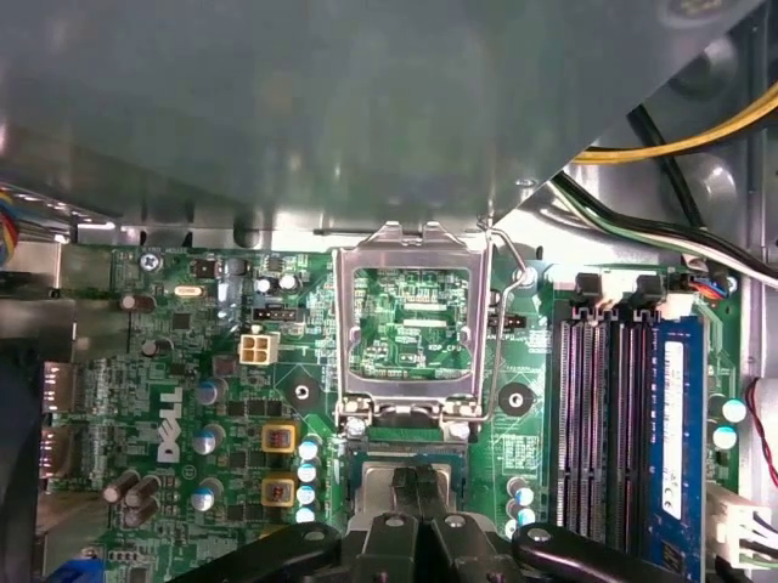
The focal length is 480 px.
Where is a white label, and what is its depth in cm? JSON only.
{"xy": [674, 349], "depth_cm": 15.1}
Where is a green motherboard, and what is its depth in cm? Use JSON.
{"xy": [139, 415], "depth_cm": 17.1}
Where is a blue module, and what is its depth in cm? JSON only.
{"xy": [676, 446], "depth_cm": 14.8}
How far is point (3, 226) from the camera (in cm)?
12.4
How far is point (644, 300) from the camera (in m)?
0.154
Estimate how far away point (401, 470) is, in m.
0.161
